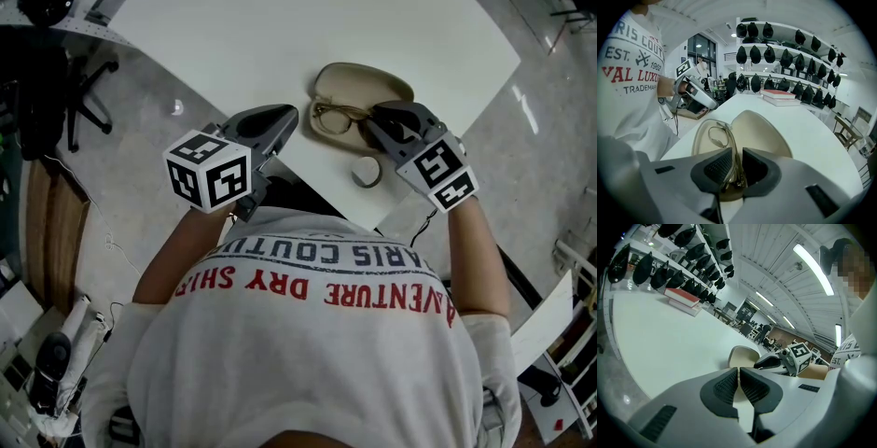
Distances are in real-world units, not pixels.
(1) So how far is pixel (758, 87) from pixel (735, 76)?
Solution: 79.8 cm
(2) Please tell me whether pixel (758, 87) or the red book at (780, 93) is farther from the camera.
Solution: Pixel (758, 87)
(3) Depth-wise, pixel (700, 82) or pixel (677, 103): which comes first?
Solution: Pixel (677, 103)
(4) The red book at (780, 93) to pixel (683, 152), how far?
Solution: 57.0 cm
(5) Of the two, pixel (735, 76) and pixel (740, 104), which one is farther back?
Solution: Pixel (735, 76)
(6) Is pixel (683, 152) at a shallower depth than pixel (716, 114)? Write 1 for yes and 0 for no.
Solution: 1
(7) Judging from the image, how far is pixel (740, 104) from pixel (677, 103)?
Solution: 31.8 cm
